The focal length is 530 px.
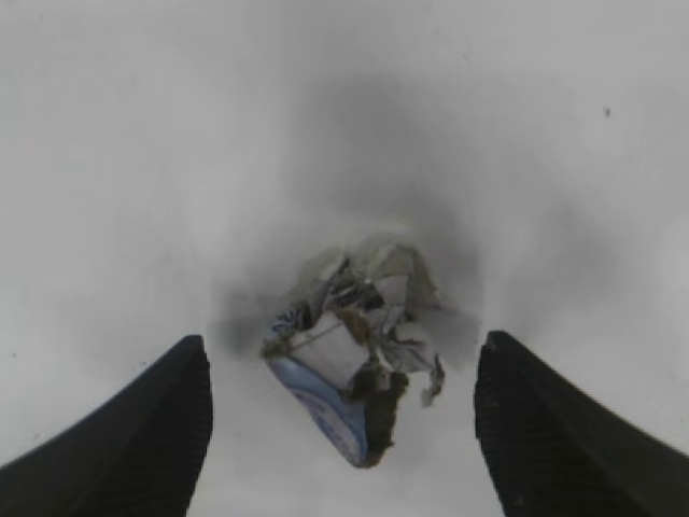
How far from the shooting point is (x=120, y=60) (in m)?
0.102

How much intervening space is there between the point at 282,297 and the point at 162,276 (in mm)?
28

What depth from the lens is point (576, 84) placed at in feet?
0.339

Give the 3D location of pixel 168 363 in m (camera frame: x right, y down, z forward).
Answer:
(-0.034, 0.024, 0.101)

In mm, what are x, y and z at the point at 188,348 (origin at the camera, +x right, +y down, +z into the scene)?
(-32, 22, 108)

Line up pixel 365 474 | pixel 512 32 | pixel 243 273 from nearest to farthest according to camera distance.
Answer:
pixel 512 32
pixel 243 273
pixel 365 474

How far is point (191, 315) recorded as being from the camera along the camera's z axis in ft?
0.411

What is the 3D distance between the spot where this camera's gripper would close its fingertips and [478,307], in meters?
0.034

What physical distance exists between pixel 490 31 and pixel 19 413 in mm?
145

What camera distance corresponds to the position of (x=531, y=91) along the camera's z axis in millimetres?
104

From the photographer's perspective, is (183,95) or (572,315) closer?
(183,95)

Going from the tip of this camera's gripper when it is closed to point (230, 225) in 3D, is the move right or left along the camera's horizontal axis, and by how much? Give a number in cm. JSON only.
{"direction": "left", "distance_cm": 2.4}

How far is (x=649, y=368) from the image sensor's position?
5.18 inches

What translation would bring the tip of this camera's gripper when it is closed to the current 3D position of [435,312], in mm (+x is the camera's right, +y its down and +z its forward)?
(22, -8, 4)

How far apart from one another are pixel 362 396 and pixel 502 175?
5.4 centimetres

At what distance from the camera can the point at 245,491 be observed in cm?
14.9

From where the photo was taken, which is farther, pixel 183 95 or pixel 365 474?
pixel 365 474

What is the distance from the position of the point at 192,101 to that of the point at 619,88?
0.084 meters

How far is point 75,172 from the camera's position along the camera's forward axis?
11.1 cm

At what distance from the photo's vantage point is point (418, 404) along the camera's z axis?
13.6cm

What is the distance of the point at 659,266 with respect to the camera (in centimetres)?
12.0

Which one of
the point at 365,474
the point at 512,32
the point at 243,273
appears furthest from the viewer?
the point at 365,474

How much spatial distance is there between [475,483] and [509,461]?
0.055m

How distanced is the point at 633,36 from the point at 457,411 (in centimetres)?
9.4

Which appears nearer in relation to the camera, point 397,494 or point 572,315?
point 572,315

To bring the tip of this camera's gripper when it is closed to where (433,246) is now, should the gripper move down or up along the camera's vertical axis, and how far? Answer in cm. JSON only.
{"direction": "up", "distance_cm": 2.4}

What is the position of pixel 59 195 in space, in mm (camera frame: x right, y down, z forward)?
(-61, -9, 113)
